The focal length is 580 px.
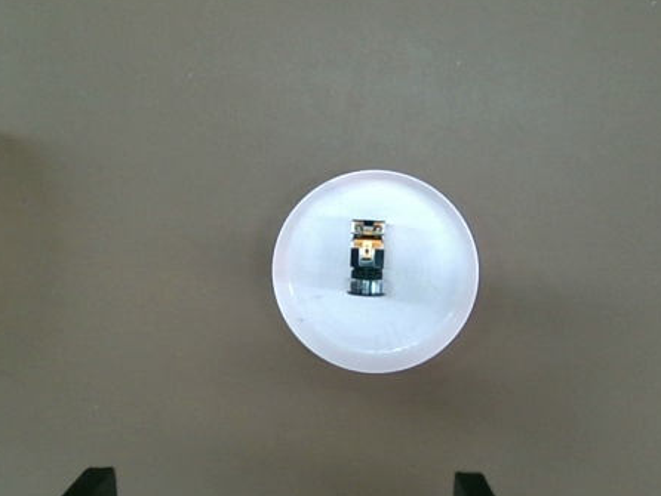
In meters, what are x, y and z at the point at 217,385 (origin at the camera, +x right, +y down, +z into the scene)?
(-0.113, 0.138, 0.568)

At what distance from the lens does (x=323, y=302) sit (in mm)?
538

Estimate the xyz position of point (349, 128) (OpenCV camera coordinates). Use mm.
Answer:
(17, -107, 520)

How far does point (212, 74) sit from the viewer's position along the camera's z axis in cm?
53.1

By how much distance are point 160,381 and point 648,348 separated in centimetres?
46.5

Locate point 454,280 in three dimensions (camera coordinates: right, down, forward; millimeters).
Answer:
(112, 30, 517)

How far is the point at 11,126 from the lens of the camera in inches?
22.17

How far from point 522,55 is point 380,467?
0.40 m

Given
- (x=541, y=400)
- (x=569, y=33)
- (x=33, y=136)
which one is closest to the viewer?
(x=569, y=33)

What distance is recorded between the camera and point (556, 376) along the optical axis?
52.3 cm

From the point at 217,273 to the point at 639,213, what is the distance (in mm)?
385

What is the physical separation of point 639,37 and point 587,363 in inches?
11.13

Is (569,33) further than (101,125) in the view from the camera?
No

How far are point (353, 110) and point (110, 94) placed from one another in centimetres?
23.1

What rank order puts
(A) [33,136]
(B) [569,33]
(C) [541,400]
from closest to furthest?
1. (B) [569,33]
2. (C) [541,400]
3. (A) [33,136]

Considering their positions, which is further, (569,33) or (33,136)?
(33,136)

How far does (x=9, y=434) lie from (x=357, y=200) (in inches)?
17.88

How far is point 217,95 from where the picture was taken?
53.2cm

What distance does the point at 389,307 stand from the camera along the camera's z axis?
0.53 meters

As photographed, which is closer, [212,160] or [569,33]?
[569,33]

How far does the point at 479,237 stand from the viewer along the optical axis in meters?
0.52

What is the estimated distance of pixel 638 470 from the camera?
0.52 meters

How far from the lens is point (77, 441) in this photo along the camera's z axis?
1.959ft
